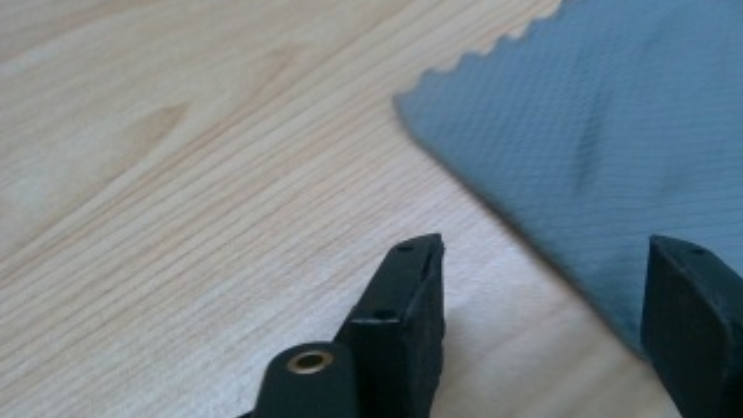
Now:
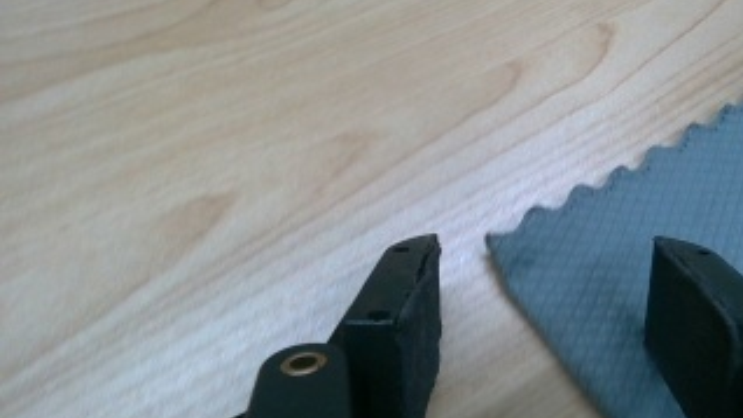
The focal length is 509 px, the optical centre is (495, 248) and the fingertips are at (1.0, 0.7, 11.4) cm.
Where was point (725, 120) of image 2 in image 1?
out of view
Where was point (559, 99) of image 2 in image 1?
[454, 0]
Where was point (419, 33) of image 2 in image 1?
out of view
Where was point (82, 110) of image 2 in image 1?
[58, 62]
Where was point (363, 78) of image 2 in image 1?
[287, 8]
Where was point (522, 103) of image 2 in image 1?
[422, 8]
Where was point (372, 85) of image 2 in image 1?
[295, 12]
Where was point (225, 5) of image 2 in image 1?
out of view
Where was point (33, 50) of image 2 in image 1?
[14, 25]
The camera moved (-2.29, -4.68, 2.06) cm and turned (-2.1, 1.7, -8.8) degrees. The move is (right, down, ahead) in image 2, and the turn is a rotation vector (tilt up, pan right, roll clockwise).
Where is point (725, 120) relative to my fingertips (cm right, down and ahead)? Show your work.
In image 1: out of view, so can't triangulate
Depth ≈ 14.2 cm
Right of the camera = (x − centre x) × depth ÷ focal length = (725 − 495) × 14.2 ÷ 509 = 6.4 cm
Down from the camera = (y − centre y) × depth ÷ focal length = (120 − 248) × 14.2 ÷ 509 = -3.6 cm
From the fingertips = (right, down, depth) − fingertips = (6.4, -3.6, 14.2) − (1.0, 0.7, 11.4) = (5.4, -4.3, 2.8) cm
Would the fingertips close on that exact spot? no
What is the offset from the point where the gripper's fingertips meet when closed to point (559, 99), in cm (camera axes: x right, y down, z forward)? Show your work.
In image 1: (454, 0)
Lens distortion: small
With the camera's turn undone = (454, 0) rotated by (2.1, -1.7, 8.8) degrees = (479, -29)
Disparity in y = -29 − 99 = -128 px
Pixels from centre = -29 − 248 = -277 px
Depth = (focal length × move down − pixels from centre × move ahead) ÷ disparity = (509 × (-4.68) − (-277) × 2.06) ÷ (-128) = (-2382.12 − (-570.62)) ÷ (-128) = -1811.5 ÷ (-128) = 14.2 cm
Right of the camera = (x − centre x) × depth ÷ focal length = (559 − 495) × 14.2 ÷ 509 = 1.8 cm
Down from the camera = (y − centre y) × depth ÷ focal length = (99 − 248) × 14.2 ÷ 509 = -4.2 cm
From the fingertips = (right, down, depth) − fingertips = (1.8, -4.2, 14.2) − (1.0, 0.7, 11.4) = (0.8, -4.9, 2.8) cm
Would the fingertips close on that exact spot? no
